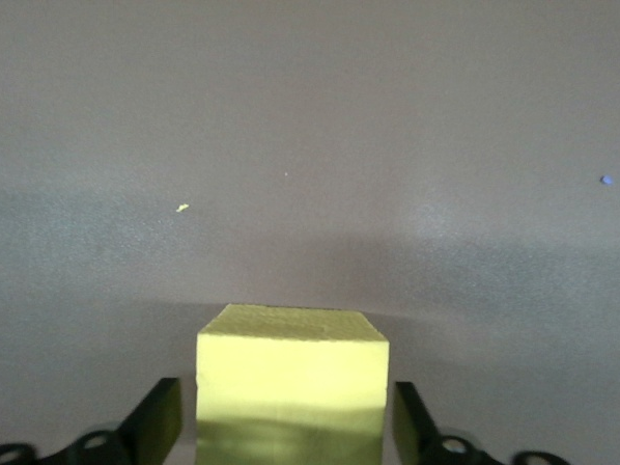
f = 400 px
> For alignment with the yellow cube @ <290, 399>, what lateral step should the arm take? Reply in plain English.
It's 4 mm to the right.
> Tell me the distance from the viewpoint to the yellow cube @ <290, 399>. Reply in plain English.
Close to 124 mm.
